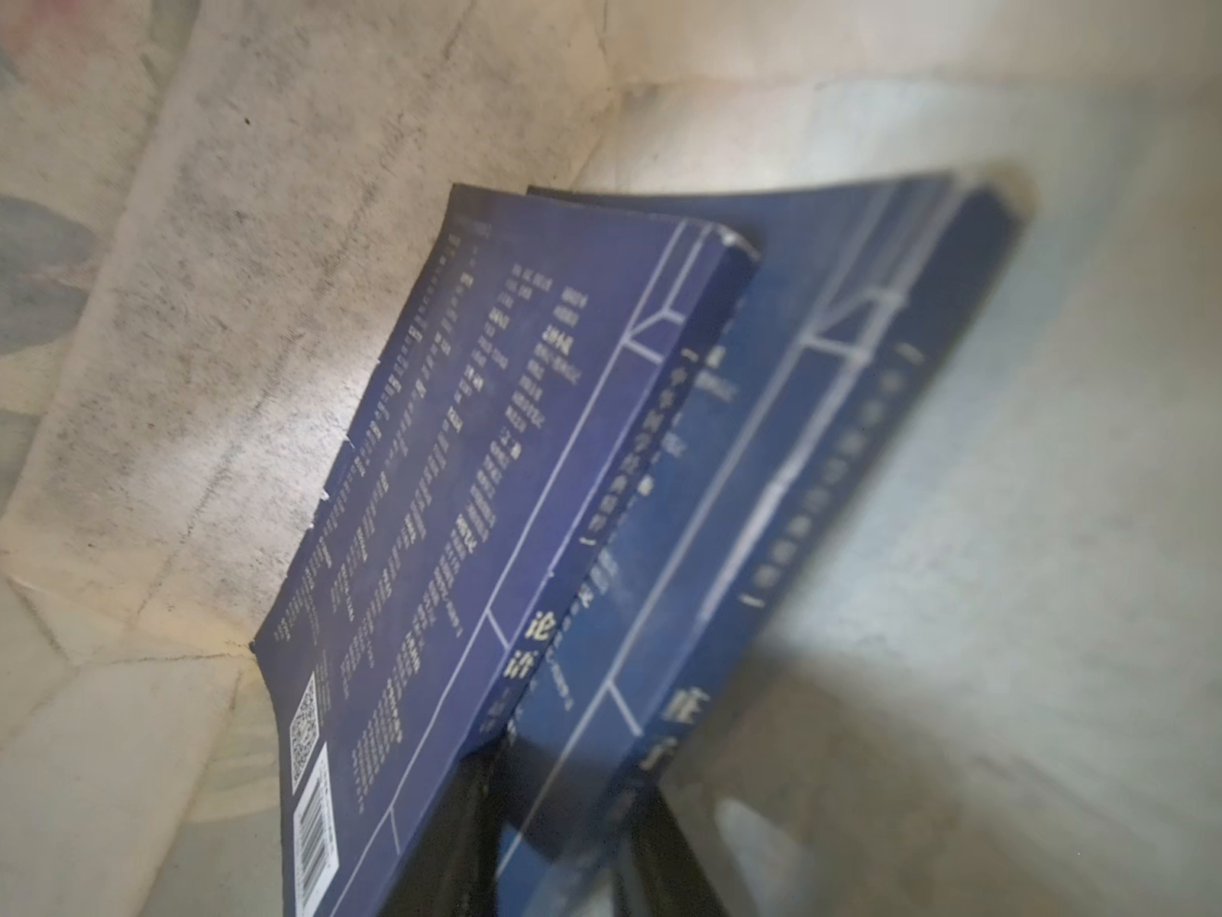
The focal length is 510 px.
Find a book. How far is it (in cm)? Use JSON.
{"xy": [567, 310], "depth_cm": 9.9}
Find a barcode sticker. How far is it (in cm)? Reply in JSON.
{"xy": [318, 857], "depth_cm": 11.6}
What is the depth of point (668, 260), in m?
0.08
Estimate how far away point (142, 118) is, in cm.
12.2
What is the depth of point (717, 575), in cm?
7.1
